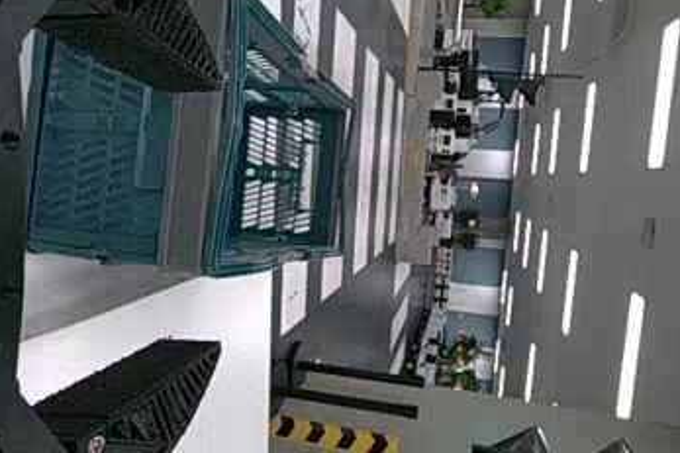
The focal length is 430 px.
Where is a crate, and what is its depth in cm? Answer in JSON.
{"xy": [106, 202], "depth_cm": 29.9}
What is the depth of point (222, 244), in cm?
28.5
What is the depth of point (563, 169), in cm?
746.5
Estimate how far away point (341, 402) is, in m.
2.420
